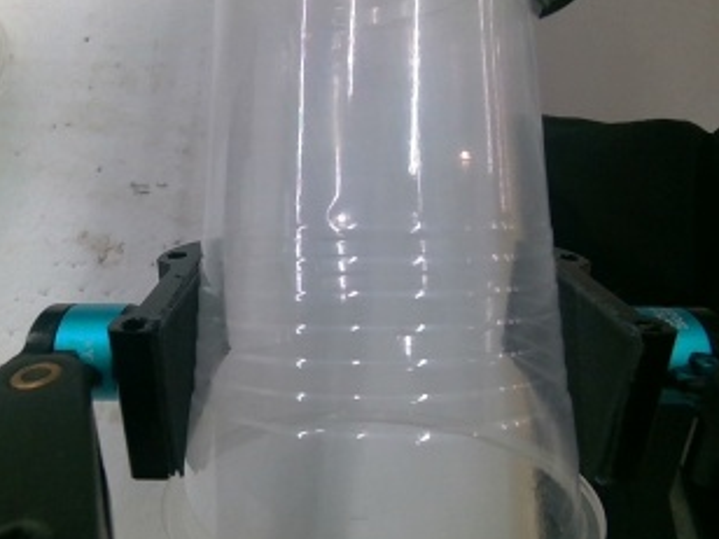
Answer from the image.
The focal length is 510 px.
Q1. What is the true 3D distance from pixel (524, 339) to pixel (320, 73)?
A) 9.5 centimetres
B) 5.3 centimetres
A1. B)

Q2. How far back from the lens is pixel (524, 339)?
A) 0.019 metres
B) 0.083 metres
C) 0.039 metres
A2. B)

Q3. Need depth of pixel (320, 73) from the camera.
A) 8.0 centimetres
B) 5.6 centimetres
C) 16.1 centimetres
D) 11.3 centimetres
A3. A)

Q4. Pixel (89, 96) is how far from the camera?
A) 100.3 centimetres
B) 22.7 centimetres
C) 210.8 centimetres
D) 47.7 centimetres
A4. B)

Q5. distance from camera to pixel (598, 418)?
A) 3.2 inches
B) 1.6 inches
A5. A)

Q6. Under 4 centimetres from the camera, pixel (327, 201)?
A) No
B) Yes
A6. A)

